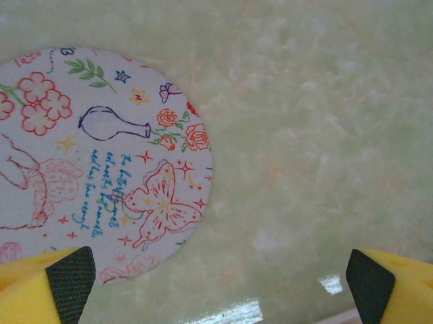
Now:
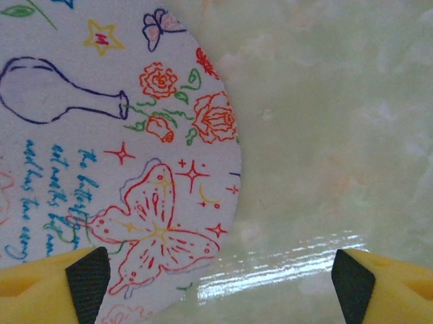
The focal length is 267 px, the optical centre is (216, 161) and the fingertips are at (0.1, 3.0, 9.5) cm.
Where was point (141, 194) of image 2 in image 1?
[155, 180]
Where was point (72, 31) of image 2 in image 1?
[124, 93]
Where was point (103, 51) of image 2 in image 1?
[139, 103]
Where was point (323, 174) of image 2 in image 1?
[260, 169]
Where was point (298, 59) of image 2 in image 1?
[240, 107]
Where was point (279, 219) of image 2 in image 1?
[237, 196]
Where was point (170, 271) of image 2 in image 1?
[171, 230]
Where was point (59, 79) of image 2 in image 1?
[114, 117]
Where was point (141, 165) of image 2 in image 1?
[156, 163]
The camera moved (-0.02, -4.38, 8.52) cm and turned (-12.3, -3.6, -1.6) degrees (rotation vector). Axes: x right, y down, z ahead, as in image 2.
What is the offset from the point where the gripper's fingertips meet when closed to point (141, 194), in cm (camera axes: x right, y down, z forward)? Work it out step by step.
Match in image 1: (155, 180)
Lens distortion: small
Without the rotation = (155, 180) rotated by (12.3, 3.6, 1.6) degrees = (172, 121)
Disparity in y = 121 − 194 = -73 px
Pixels from centre = 121 − 161 = -40 px
Depth = (focal length × move down − pixels from centre × move ahead) ÷ disparity = (267 × (-4.38) − (-40) × 8.52) ÷ (-73) = (-1169.46 − (-340.8)) ÷ (-73) = -828.66 ÷ (-73) = 11.4 cm
Right of the camera = (x − centre x) × depth ÷ focal length = (141 − 216) × 11.4 ÷ 267 = -3.2 cm
Down from the camera = (y − centre y) × depth ÷ focal length = (194 − 161) × 11.4 ÷ 267 = 1.4 cm
Offset = (right, down, depth) − fingertips = (-3.2, 1.4, 11.4) − (0.1, 3.0, 9.5) = (-3.3, -1.6, 1.9) cm
Would the fingertips close on that exact spot? no
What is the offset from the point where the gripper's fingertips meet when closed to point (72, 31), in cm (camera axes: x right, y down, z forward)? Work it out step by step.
Match in image 1: (124, 93)
Lens distortion: small
Without the rotation = (124, 93) rotated by (12.3, 3.6, 1.6) degrees = (139, 27)
Disparity in x = 139 − 72 = 67 px
Pixels from centre = 139 − 216 = -77 px
Depth = (focal length × move right − pixels from centre × move ahead) ÷ disparity = (267 × (-0.02) − (-77) × 8.52) ÷ 67 = (-5.34 − (-656.04)) ÷ 67 = 650.7 ÷ 67 = 9.7 cm
Right of the camera = (x − centre x) × depth ÷ focal length = (72 − 216) × 9.7 ÷ 267 = -5.2 cm
Down from the camera = (y − centre y) × depth ÷ focal length = (31 − 161) × 9.7 ÷ 267 = -4.7 cm
Offset = (right, down, depth) − fingertips = (-5.2, -4.7, 9.7) − (0.1, 3.0, 9.5) = (-5.3, -7.7, 0.2) cm
Would the fingertips close on that exact spot? no
